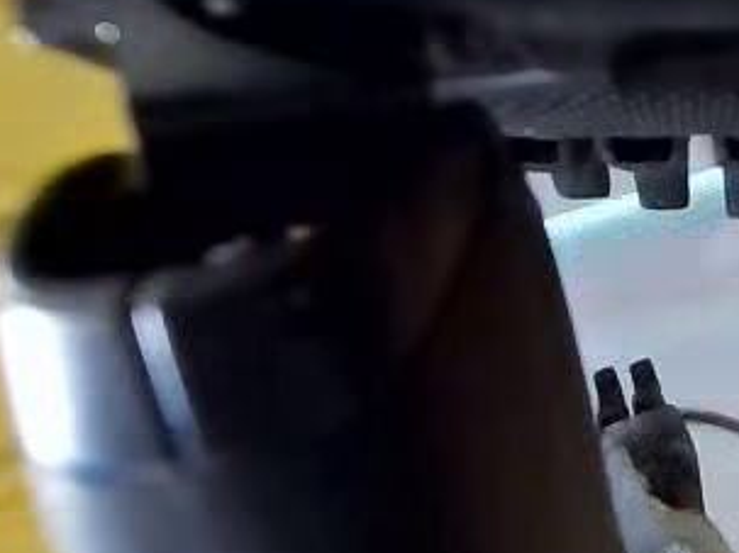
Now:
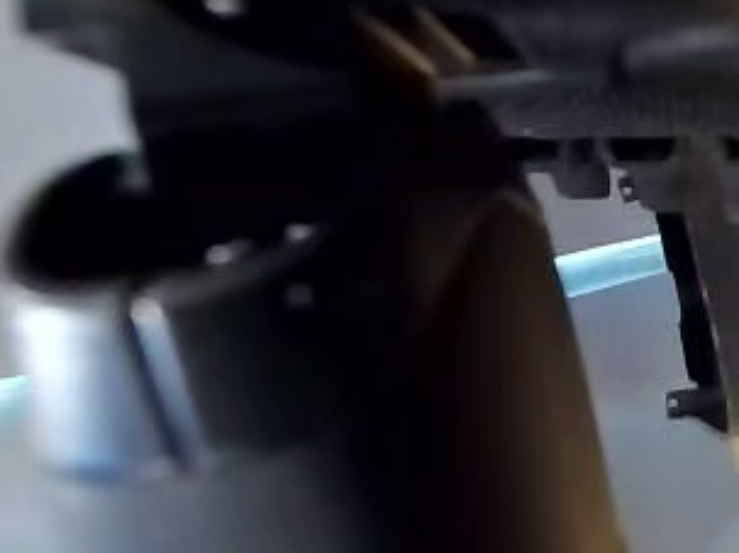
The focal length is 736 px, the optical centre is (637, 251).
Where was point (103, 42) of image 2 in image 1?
on the gripper
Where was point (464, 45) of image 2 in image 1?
on the gripper
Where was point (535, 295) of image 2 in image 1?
on the gripper
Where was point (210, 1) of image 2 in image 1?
on the gripper
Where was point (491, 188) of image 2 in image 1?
on the gripper
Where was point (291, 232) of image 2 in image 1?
on the gripper
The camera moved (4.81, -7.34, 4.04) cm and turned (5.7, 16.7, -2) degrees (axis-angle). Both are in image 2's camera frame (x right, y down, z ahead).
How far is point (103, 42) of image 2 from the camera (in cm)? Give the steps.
Match in image 1: it moves with the camera, so can't triangulate
Depth by eye ≈ 6.1 cm
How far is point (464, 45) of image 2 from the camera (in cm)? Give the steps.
Match in image 1: it moves with the camera, so can't triangulate
Depth by eye ≈ 6.4 cm
